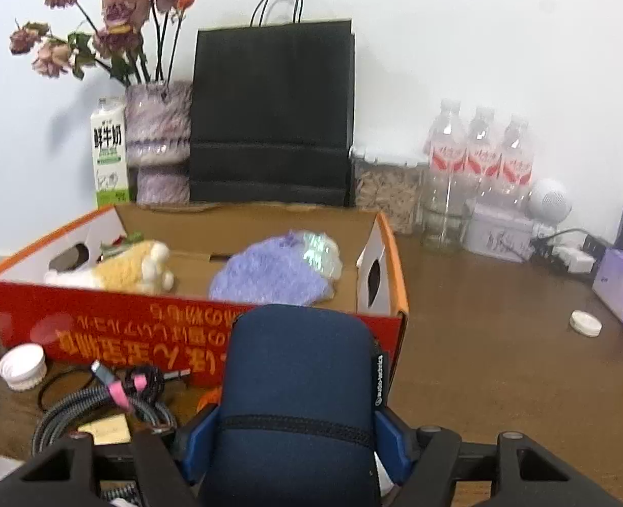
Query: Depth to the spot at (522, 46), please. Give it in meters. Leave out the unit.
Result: 0.528
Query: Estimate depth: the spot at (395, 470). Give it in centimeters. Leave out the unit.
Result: 8.8
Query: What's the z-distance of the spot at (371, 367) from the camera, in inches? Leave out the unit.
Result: 4.8
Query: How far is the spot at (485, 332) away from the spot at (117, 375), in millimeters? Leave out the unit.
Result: 313
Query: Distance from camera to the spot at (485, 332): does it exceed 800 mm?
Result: No
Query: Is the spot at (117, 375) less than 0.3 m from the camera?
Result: Yes
